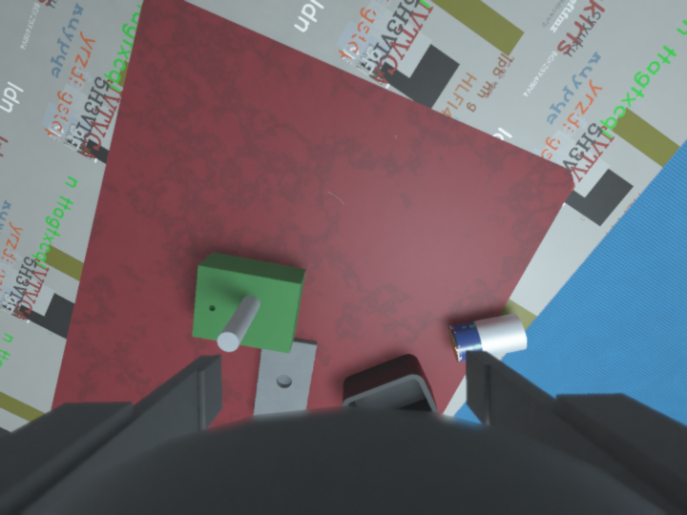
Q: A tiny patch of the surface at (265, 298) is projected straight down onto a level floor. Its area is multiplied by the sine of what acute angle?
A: 90°
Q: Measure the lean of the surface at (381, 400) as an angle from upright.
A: 90°
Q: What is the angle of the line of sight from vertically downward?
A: 17°
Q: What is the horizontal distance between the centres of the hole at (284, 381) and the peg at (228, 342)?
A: 10 cm
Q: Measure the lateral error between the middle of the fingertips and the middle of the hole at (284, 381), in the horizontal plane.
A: 16 cm
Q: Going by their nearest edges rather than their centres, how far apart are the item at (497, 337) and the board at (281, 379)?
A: 13 cm
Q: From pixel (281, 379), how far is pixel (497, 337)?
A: 21 cm
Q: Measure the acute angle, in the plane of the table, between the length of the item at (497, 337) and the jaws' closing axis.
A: 13°
